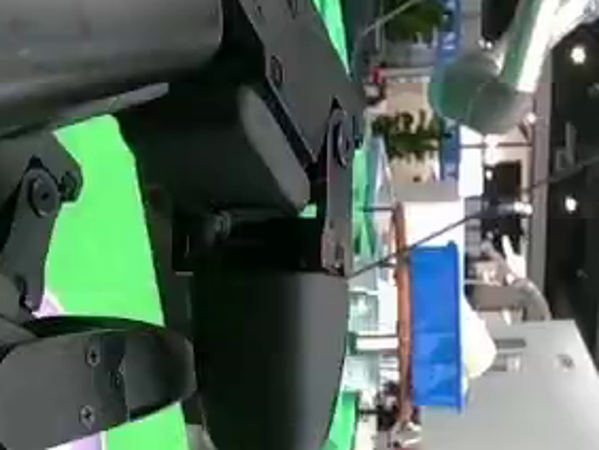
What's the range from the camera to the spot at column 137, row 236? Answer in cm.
approx. 59.0 centimeters
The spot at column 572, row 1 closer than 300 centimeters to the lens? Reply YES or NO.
YES
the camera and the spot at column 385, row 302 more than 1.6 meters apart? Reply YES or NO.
NO
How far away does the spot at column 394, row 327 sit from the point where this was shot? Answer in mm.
approx. 1234 millimeters
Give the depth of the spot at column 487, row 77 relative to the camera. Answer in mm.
approx. 1725 millimeters
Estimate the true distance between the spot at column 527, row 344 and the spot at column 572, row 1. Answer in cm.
approx. 72.2 centimeters
